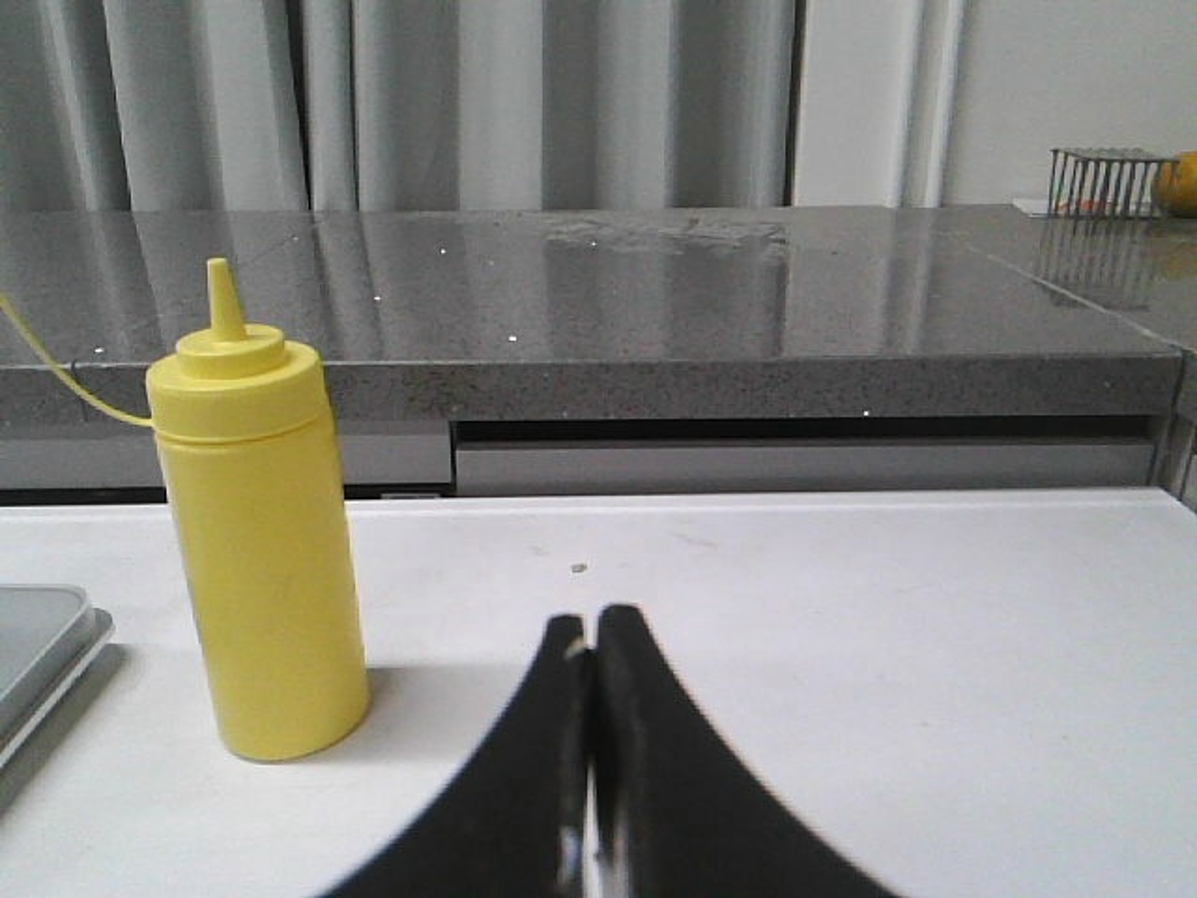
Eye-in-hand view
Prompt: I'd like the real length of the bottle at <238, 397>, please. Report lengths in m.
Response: About 0.200 m.

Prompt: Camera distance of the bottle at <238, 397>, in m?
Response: Approximately 0.322 m.

